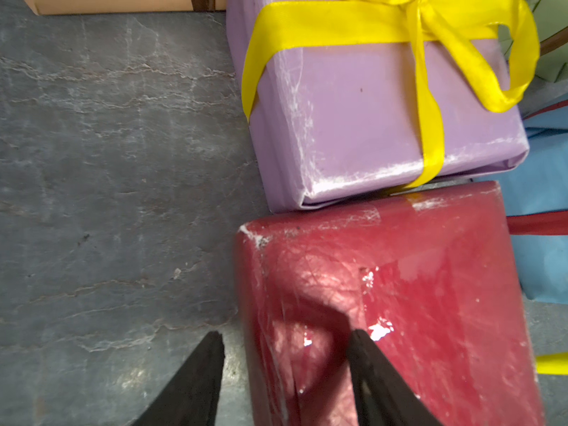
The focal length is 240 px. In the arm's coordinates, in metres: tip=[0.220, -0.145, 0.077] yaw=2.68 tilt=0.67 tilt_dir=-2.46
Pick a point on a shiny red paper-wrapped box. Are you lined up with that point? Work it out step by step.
Shiny red paper-wrapped box: at (399, 267)
Where the gripper would land, going straight down: (280, 345)
Offset right in the image: about 0.048 m
Offset up in the image: about 0.029 m
Image right, in the arm's axes = (cos(yaw), sin(yaw)) = (cos(2.68), sin(2.68)) = (-0.895, 0.445)
Image up, in the arm's axes = (-sin(yaw), cos(yaw)) = (-0.445, -0.895)
Move = offset right * image right + offset up * image up = 0.048 * (-0.895, 0.445) + 0.029 * (-0.445, -0.895) = (-0.056, -0.005) m
New position = tip + move = (0.220, -0.145) + (-0.056, -0.005) = (0.164, -0.150) m
Length of the move = sqrt((-0.056)^2 + (-0.005)^2) = 0.056 m
Lined up (within 0.02 m)? 0.056 >= 0.02, so no
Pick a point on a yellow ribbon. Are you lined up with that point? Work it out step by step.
Yellow ribbon: at (292, 24)
Where the gripper would land, going straight down: (280, 345)
Offset right in the image: about 0.000 m
Offset up in the image: about 0.117 m
Image right, in the arm's axes = (cos(yaw), sin(yaw)) = (cos(2.68), sin(2.68)) = (-0.895, 0.445)
Image up, in the arm's axes = (-sin(yaw), cos(yaw)) = (-0.445, -0.895)
Move = offset right * image right + offset up * image up = 0.000 * (-0.895, 0.445) + 0.117 * (-0.445, -0.895) = (-0.052, -0.105) m
New position = tip + move = (0.220, -0.145) + (-0.052, -0.105) = (0.168, -0.250) m
Length of the move = sqrt((-0.052)^2 + (-0.105)^2) = 0.117 m
Lined up (within 0.02 m)? 0.117 >= 0.02, so no
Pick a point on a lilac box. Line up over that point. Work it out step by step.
Lilac box: at (335, 126)
Where the gripper would land, going straight down: (280, 345)
Offset right in the image: about 0.018 m
Offset up in the image: about 0.080 m
Image right, in the arm's axes = (cos(yaw), sin(yaw)) = (cos(2.68), sin(2.68)) = (-0.895, 0.445)
Image up, in the arm's axes = (-sin(yaw), cos(yaw)) = (-0.445, -0.895)
Move = offset right * image right + offset up * image up = 0.018 * (-0.895, 0.445) + 0.080 * (-0.445, -0.895) = (-0.052, -0.064) m
New position = tip + move = (0.220, -0.145) + (-0.052, -0.064) = (0.168, -0.209) m
Length of the move = sqrt((-0.052)^2 + (-0.064)^2) = 0.082 m
Lined up to begin with (within 0.02 m)? 0.082 >= 0.02, so no
